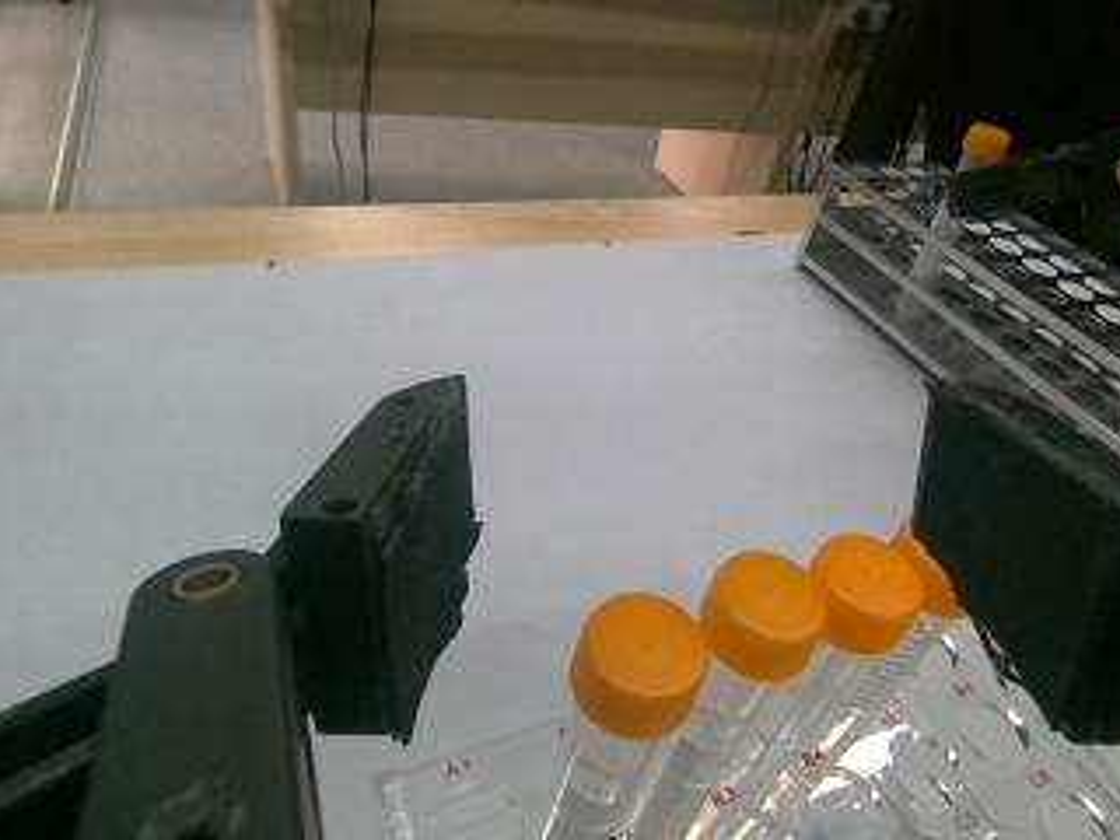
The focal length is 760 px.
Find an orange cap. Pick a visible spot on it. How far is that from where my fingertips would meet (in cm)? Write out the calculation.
Where the fingertips would meet: at (686, 433), depth ~ 11.2 cm
Orange cap: at (638, 673), depth ~ 11.5 cm
Forward = object depth - fingertip depth = 11.5 - 11.2 = 0.3 cm
Right of the fingertips ~ -0.7 cm
Down from the fingertips ~ 3.6 cm
Total distance = sqrt(forward**2 + right**2 + down**2) = sqrt(0.3**2 + (-0.7)**2 + 3.6**2) = 3.7 cm
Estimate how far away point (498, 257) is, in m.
0.451
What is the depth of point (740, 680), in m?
0.132
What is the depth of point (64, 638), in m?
0.225
